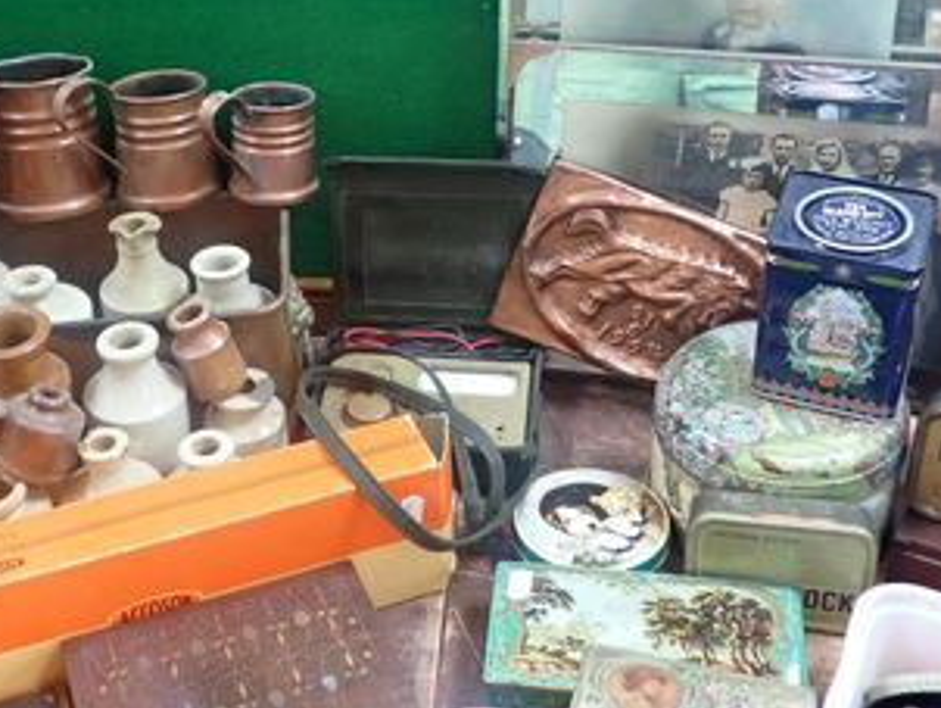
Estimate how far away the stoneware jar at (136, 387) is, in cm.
94.7
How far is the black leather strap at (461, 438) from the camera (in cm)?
97.6
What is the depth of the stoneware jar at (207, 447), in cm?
93.6
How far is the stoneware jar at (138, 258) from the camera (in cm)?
104.2
